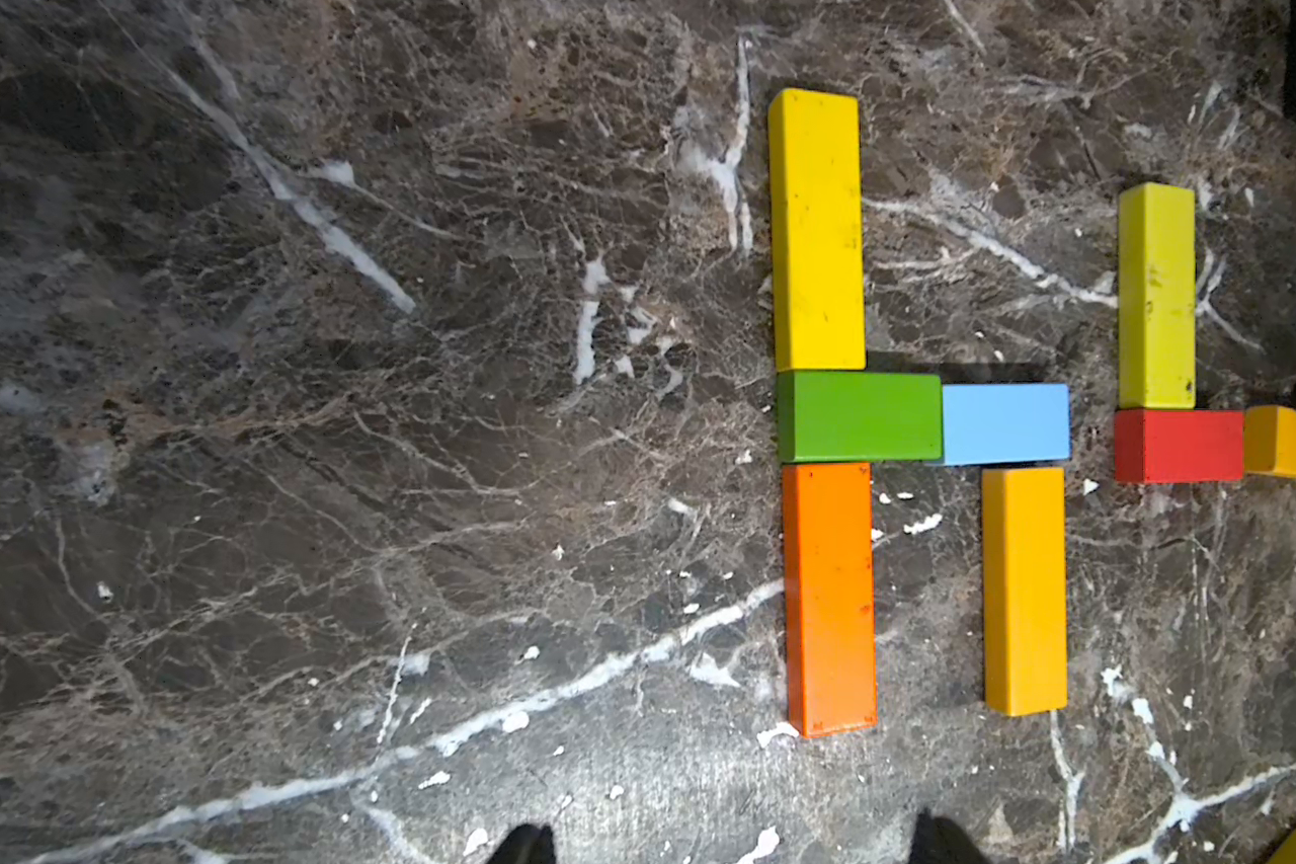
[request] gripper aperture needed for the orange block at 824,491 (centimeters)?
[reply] 3
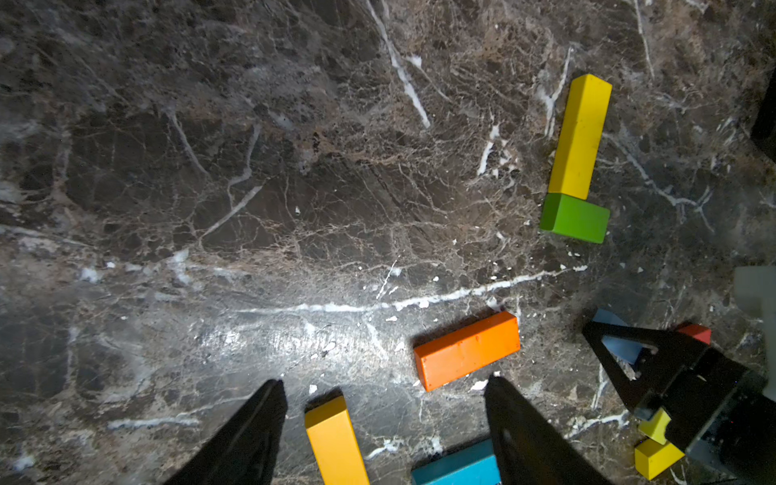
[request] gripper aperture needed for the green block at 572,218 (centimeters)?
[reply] 3
